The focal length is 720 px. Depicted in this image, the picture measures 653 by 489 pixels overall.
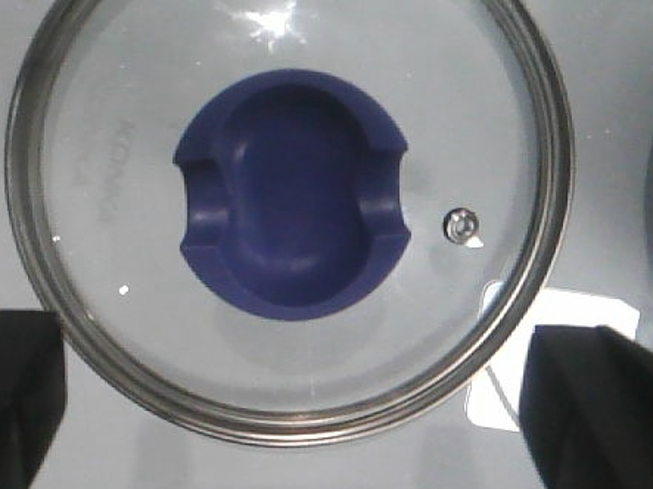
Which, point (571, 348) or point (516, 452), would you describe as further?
point (516, 452)

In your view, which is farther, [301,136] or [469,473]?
[469,473]

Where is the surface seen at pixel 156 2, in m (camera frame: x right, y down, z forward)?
(-0.053, -0.075, 0.219)

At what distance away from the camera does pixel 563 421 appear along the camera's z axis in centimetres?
9.2

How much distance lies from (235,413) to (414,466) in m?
0.06

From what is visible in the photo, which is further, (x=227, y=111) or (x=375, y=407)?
(x=375, y=407)

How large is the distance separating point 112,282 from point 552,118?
0.15m

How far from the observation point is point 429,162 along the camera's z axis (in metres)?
0.23

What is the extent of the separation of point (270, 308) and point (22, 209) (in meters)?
0.09

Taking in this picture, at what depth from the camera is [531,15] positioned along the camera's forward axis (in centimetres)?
22.2

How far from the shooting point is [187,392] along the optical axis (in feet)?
0.77

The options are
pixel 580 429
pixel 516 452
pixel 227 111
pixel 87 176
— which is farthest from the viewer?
pixel 516 452

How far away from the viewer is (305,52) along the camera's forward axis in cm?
22.4

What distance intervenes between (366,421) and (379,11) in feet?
0.43

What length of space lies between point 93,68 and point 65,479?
13.6 cm

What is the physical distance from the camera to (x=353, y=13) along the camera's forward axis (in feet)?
0.73

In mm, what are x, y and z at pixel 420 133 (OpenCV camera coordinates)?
(30, -36, 231)

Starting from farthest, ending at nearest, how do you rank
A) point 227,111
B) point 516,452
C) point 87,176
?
point 516,452 → point 87,176 → point 227,111

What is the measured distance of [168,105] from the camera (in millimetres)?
225

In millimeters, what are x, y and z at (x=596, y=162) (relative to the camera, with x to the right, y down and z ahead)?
(86, -26, 235)

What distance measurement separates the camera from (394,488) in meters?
0.25

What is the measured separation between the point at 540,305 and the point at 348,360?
0.07m

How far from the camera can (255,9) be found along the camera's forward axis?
0.724ft
